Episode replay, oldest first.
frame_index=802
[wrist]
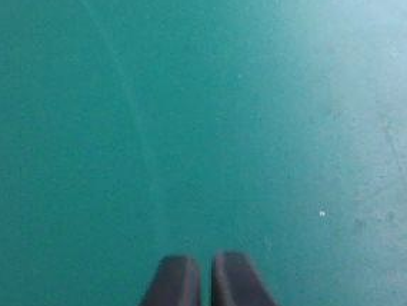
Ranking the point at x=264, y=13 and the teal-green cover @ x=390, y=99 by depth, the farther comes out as the point at x=264, y=13.
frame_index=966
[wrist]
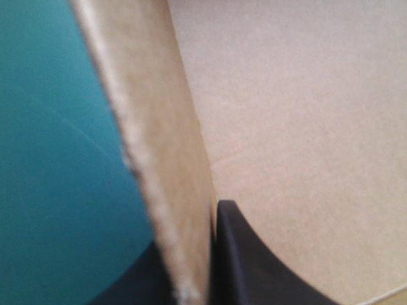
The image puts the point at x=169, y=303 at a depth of 0.065 m.
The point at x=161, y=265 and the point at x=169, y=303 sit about 0.015 m from each other.
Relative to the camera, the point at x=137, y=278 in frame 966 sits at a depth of 0.075 m.
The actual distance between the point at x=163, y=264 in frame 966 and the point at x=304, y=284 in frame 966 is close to 0.030 m.
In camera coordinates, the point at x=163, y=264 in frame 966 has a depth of 0.080 m.
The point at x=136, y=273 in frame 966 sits 0.077 m from the camera.
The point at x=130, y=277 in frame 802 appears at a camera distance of 0.446 m.
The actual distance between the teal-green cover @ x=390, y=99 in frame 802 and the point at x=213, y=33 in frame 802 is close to 0.145 m.
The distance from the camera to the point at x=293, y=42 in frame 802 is 0.500 m.
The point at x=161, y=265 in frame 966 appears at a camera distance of 0.079 m.
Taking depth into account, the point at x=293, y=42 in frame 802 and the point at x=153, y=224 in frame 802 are 0.164 m apart.
